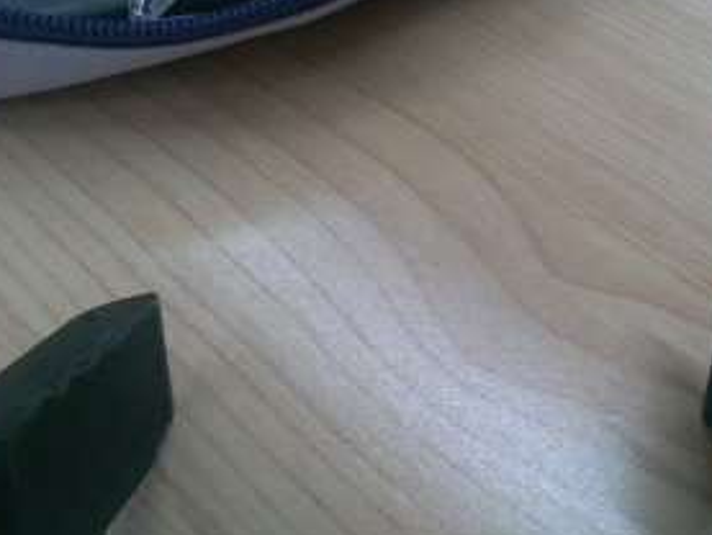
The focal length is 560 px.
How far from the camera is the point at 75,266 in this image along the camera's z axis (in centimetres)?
11.2

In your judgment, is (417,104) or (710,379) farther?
(417,104)

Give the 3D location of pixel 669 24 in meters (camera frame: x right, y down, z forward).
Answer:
(0.079, -0.061, 0.137)

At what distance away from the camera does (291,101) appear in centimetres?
13.0

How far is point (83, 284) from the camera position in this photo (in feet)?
0.361

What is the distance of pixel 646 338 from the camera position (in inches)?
3.90

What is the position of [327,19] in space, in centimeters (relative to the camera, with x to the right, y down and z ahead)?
(-0.7, -6.2, 14.3)

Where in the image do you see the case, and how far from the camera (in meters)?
[37,39], 0.100 meters

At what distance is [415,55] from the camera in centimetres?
13.6

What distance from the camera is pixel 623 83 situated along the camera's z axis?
0.421 ft

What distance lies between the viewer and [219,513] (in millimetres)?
89

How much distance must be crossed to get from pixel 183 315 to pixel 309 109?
55 millimetres

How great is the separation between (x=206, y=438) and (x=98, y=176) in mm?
63

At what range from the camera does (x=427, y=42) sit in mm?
137

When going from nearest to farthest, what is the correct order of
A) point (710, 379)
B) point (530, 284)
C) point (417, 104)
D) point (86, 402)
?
point (86, 402) → point (710, 379) → point (530, 284) → point (417, 104)

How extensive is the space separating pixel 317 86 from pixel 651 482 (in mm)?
106

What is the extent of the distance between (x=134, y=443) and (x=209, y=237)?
5.0 cm
